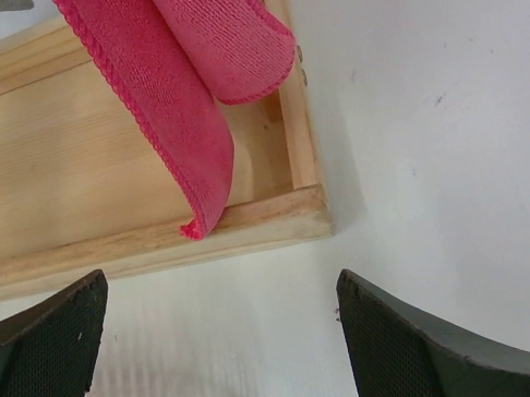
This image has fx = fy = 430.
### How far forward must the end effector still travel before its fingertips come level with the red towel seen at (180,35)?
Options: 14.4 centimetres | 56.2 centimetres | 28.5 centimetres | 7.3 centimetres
7.3 centimetres

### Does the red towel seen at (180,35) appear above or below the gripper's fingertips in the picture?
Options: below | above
above

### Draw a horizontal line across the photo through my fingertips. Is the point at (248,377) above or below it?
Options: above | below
below

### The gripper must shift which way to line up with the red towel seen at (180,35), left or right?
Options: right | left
left

